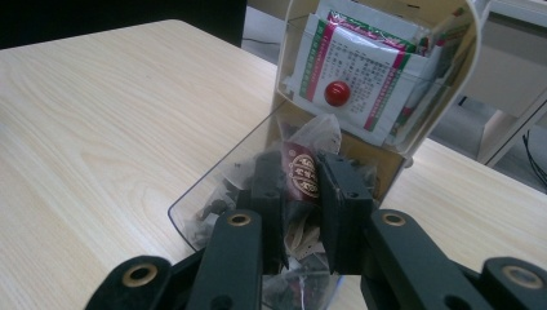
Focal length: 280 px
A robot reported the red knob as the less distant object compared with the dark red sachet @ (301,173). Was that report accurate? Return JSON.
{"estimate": "no"}
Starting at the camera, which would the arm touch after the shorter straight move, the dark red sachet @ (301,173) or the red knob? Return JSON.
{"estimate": "the dark red sachet"}
